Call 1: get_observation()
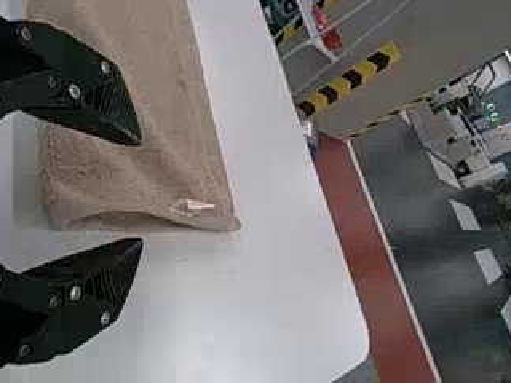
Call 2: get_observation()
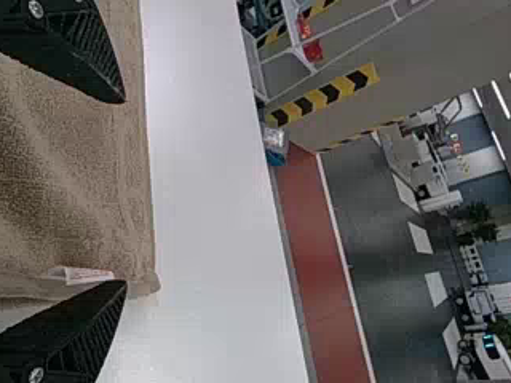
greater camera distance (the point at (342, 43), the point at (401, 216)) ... point at (401, 216)
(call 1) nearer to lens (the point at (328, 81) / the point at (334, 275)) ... point at (334, 275)
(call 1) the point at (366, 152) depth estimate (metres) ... 3.65
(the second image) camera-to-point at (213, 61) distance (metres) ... 0.44
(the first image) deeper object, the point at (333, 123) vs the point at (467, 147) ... point at (467, 147)
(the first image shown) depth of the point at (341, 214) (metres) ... 2.53
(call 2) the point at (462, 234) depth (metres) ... 13.28
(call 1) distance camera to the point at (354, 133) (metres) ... 2.92
